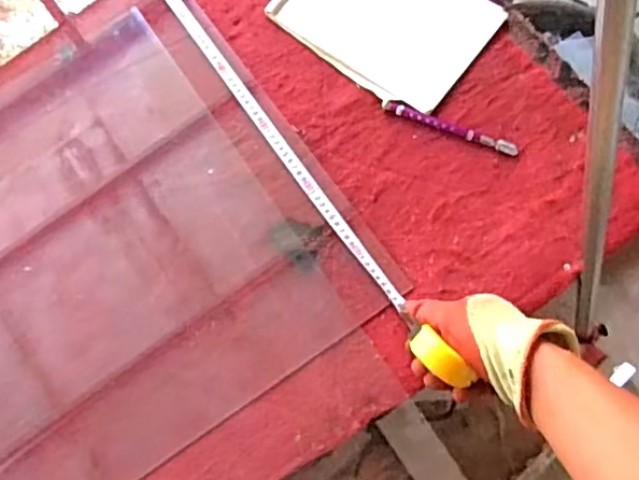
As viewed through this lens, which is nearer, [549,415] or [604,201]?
[549,415]

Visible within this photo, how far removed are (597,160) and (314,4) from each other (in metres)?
0.460

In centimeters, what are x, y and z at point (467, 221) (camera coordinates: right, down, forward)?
(17.3, -2.2, 70.3)

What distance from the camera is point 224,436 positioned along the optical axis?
25.63 inches

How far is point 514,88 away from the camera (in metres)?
0.744

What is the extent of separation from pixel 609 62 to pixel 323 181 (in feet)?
1.258

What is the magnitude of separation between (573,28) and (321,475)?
1340 millimetres

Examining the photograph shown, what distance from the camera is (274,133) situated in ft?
2.453

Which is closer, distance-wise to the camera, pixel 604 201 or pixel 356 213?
pixel 604 201

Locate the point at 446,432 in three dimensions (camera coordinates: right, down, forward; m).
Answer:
(0.306, 0.460, 1.446)

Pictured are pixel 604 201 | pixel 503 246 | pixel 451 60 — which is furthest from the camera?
pixel 451 60

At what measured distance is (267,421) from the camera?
65.1 cm

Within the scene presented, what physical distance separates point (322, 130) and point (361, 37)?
141 millimetres

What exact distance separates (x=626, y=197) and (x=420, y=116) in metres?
0.253

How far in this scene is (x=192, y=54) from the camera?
79.7 centimetres

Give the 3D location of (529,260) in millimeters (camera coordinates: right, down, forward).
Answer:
(237, 23, 681)

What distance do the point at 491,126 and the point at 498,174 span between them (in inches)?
2.59

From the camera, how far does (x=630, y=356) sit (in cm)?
149.1

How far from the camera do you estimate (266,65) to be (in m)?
0.787

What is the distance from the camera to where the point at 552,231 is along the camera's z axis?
688 mm

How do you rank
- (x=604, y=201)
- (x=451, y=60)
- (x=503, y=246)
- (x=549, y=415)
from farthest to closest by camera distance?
(x=451, y=60)
(x=503, y=246)
(x=604, y=201)
(x=549, y=415)

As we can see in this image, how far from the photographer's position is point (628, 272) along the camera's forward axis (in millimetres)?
1529

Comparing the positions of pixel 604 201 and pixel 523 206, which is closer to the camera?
pixel 604 201
